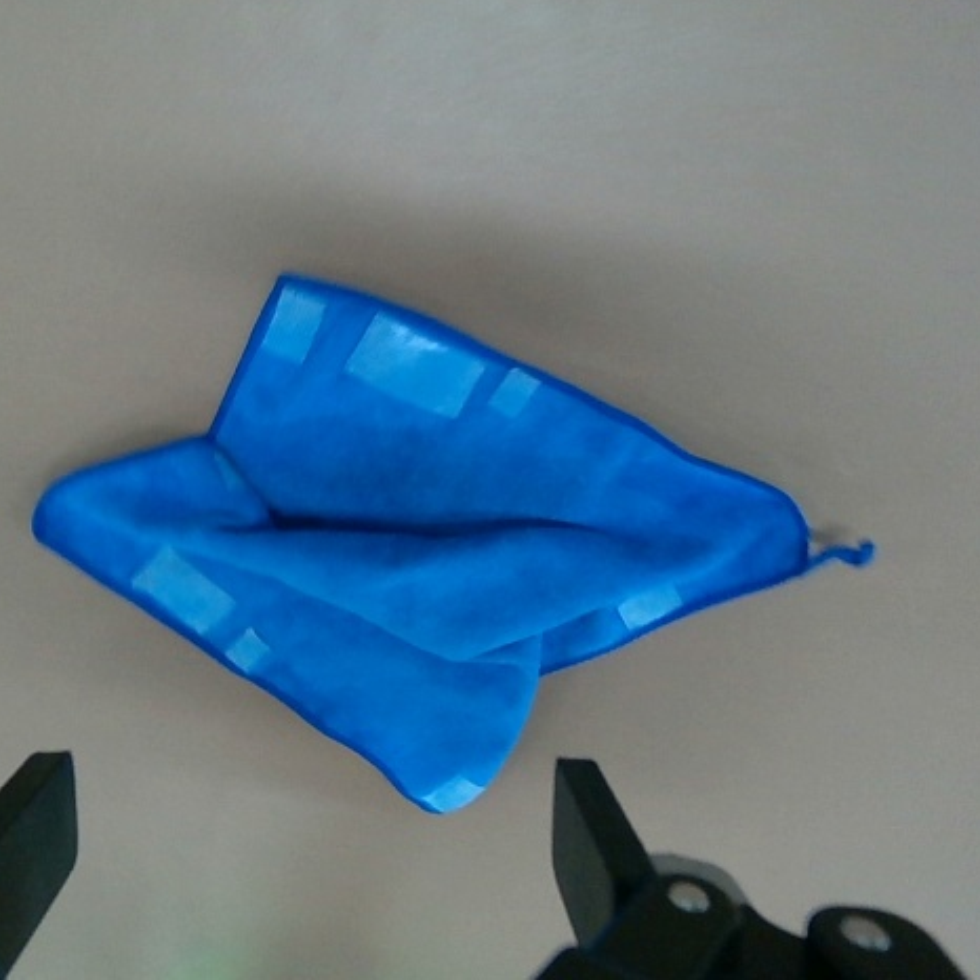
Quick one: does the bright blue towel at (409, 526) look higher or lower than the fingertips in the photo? In the photo, the bright blue towel at (409, 526) appears higher than the fingertips.
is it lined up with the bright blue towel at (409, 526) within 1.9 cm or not No
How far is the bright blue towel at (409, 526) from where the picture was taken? Looks like 39.8 cm.
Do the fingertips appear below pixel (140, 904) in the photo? No.
